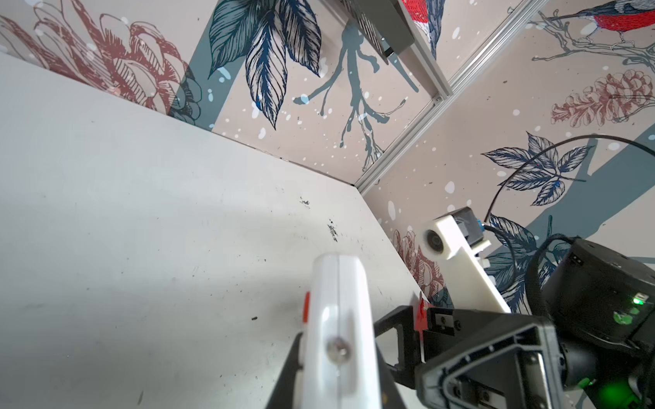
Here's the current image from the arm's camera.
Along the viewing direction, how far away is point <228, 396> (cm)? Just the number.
26.1

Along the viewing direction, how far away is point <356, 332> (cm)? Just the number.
6.7

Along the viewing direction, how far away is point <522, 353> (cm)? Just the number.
15.3

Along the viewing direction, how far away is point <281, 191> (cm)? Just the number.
57.4

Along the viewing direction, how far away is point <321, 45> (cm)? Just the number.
56.4

